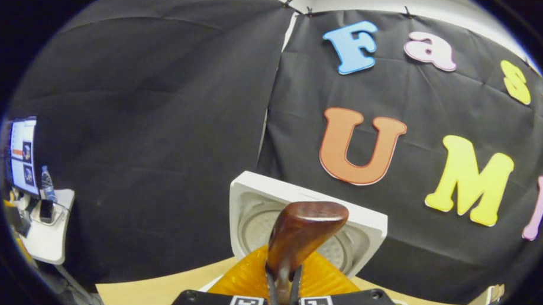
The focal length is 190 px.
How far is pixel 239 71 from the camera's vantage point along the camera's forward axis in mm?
791

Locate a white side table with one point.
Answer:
[45,240]

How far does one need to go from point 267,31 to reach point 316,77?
1.390 ft

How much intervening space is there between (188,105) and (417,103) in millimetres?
980

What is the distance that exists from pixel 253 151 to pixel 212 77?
1.498ft

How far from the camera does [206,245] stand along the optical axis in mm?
907

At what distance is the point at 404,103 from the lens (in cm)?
58.7

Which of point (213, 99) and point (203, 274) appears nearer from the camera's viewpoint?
point (203, 274)

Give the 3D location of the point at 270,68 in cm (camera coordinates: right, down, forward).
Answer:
(-1.3, -51.7, 94.2)

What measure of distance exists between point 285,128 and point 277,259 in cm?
82.9

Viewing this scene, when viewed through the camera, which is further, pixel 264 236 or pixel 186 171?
pixel 186 171

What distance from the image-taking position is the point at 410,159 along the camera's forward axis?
1.833 ft

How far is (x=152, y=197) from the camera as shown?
813 mm

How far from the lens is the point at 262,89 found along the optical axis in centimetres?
93.2

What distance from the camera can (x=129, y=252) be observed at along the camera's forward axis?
64.9cm

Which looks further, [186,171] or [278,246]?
[186,171]

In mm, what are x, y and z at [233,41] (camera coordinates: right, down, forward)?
(-180, -595, 738)

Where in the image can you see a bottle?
[47, 184]

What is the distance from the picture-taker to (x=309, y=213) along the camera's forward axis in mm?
78
